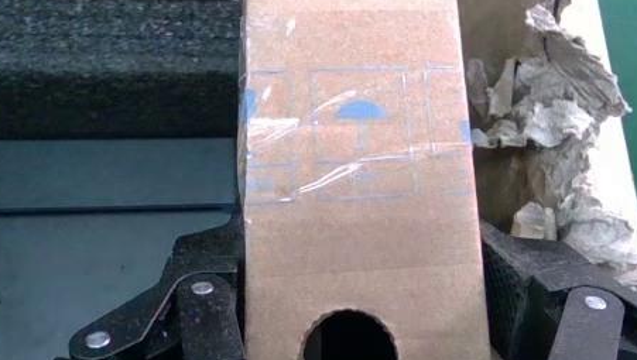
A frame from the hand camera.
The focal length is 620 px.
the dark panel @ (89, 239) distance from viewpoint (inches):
12.6
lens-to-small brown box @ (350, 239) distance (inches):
5.0
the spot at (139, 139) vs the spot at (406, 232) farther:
spot at (139, 139)
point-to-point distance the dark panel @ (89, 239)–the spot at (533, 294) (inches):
10.1
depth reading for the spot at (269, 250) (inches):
4.9
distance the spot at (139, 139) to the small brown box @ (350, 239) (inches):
9.1
